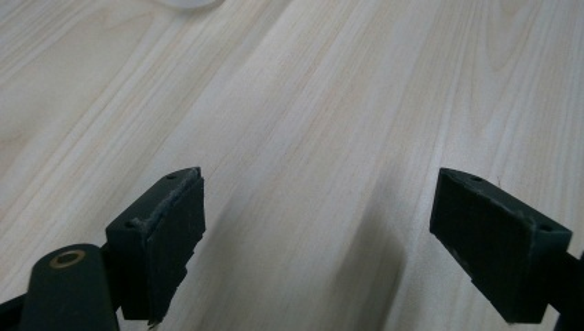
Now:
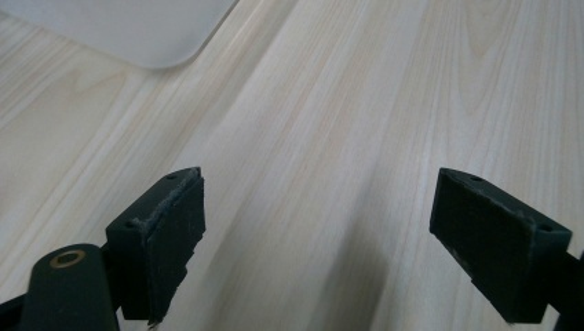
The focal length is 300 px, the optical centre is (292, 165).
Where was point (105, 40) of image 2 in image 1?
out of view
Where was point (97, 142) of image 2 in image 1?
[124, 75]
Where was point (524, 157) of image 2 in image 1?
[548, 117]
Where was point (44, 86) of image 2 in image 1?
[76, 20]
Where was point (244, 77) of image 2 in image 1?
[269, 23]
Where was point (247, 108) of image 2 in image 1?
[270, 52]
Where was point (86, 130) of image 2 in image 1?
[114, 63]
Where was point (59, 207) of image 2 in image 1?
[88, 131]
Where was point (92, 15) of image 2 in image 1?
out of view
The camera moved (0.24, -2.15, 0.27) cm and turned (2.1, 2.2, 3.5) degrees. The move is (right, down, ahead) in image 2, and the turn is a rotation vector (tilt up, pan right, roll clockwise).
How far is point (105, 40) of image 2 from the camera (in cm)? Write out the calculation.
In image 1: out of view, so can't triangulate
Depth by eye ≈ 15.4 cm
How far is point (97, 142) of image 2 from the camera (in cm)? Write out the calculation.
In image 1: (124, 75)
Lens distortion: small
With the camera's turn undone = (124, 75) rotated by (-2.1, -2.2, -3.5) degrees = (105, 96)
Parallax in y = 96 - 142 = -46 px
Pixels from centre = 96 - 165 = -69 px
Depth = (focal length × move down - pixels from centre × move ahead) / parallax = (300 × (-2.15) - (-69) × 0.27) / (-46) = (-645 - (-18.63)) / (-46) = -626.37 / (-46) = 13.6 cm
